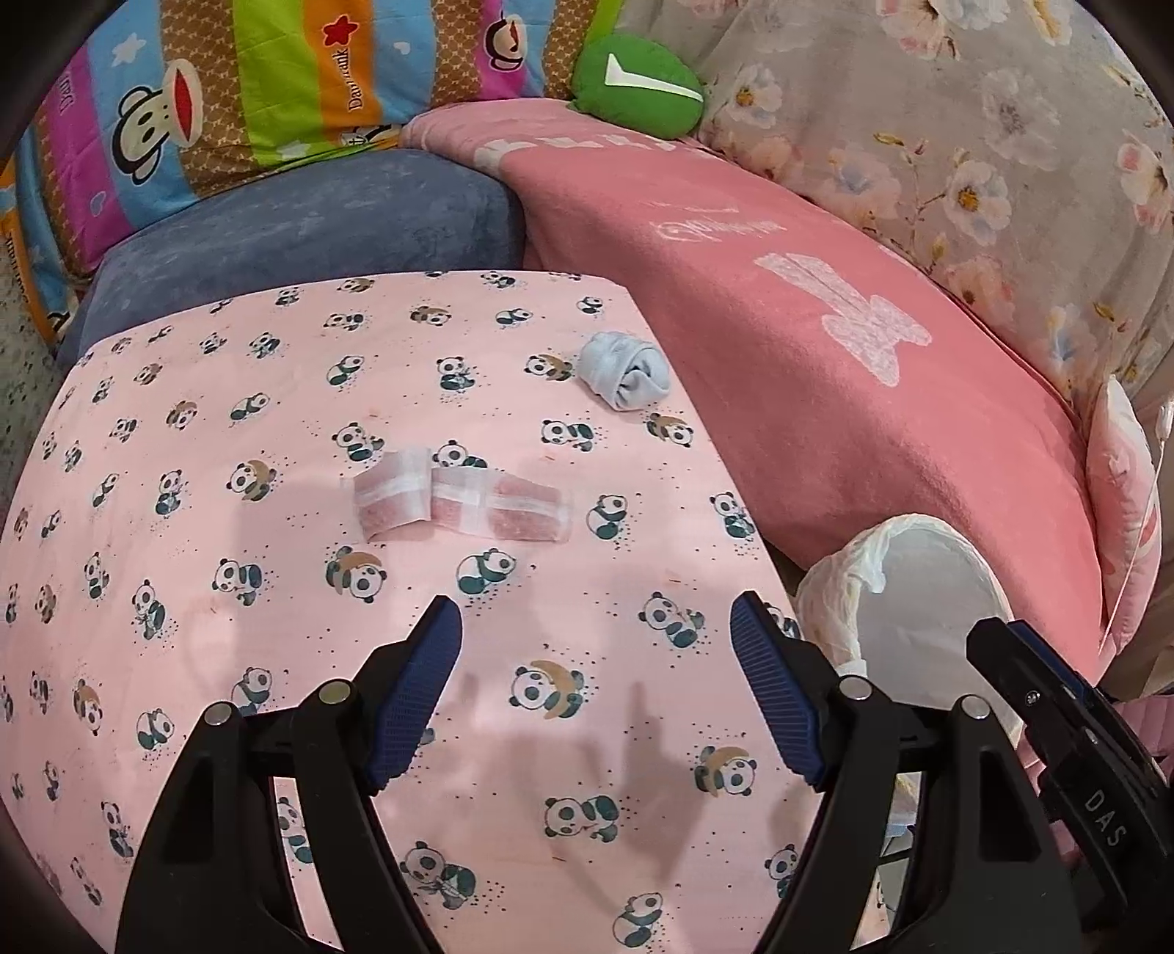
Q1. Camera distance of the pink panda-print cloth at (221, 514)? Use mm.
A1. 201mm.

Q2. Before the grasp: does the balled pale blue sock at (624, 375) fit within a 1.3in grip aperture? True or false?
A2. False.

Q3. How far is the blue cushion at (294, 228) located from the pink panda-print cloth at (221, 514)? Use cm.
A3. 45.8cm.

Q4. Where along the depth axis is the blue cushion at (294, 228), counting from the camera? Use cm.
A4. 43.0cm.

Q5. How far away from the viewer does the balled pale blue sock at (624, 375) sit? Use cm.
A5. 29.6cm.

